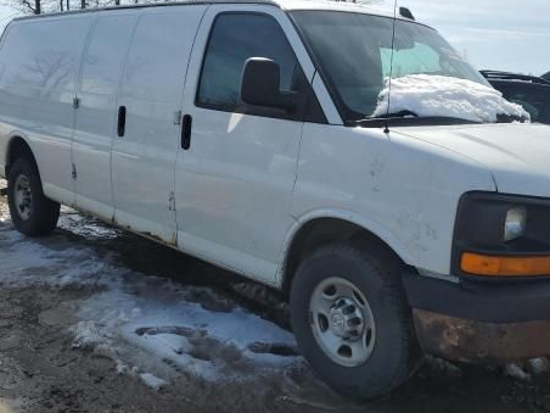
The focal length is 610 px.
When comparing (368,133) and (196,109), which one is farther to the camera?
(196,109)

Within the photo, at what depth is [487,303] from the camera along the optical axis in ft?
8.77

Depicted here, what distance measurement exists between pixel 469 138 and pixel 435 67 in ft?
3.69

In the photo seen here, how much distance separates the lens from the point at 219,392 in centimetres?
343

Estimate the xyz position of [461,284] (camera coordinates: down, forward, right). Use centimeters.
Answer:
(35, 275, 85)

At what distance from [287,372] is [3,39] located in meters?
5.07

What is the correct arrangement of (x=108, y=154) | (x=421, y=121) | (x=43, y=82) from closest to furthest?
(x=421, y=121) < (x=108, y=154) < (x=43, y=82)

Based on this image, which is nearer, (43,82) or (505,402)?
(505,402)

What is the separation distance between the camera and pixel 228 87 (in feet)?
12.9

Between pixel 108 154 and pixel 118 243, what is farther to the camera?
pixel 118 243

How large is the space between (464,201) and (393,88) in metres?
1.00

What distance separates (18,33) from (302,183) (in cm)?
448

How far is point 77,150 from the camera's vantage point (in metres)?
5.34

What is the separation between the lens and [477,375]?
367 cm

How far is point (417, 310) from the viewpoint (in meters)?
2.85

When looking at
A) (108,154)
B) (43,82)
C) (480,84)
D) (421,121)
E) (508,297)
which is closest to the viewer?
(508,297)

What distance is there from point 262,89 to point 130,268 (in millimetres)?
2776

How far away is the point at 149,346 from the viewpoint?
3929mm

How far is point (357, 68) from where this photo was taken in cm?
349

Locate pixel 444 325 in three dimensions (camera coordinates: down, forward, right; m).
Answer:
(0.54, 2.77, 0.78)

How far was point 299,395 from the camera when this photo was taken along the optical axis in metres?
3.41

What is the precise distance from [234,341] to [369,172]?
1.59 metres

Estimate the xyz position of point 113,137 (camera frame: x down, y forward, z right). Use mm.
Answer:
(-544, 4838, -1254)
